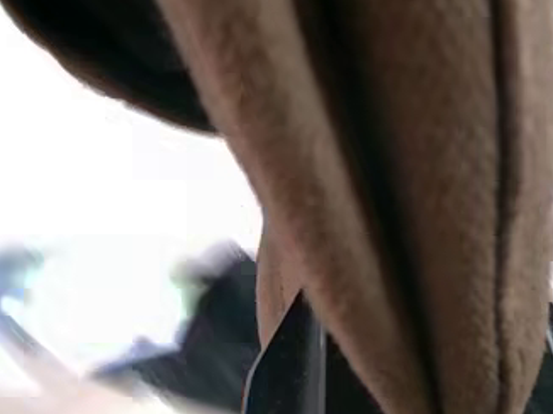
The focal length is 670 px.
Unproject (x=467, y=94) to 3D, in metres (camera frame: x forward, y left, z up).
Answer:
(0.057, -0.017, 0.010)

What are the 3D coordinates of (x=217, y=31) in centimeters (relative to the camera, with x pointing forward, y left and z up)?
(5.7, 0.5, 1.5)

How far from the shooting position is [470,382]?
2.24 inches

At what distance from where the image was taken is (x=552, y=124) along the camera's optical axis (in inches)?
2.27

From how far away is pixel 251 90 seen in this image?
5.8 centimetres

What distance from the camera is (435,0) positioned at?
0.05 m

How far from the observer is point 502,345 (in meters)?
0.06

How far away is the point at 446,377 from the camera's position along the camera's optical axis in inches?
2.26

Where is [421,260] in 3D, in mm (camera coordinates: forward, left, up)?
(56, -12, -5)

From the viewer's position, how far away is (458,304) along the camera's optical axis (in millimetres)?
55

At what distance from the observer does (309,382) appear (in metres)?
0.07

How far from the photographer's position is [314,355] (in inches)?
2.68
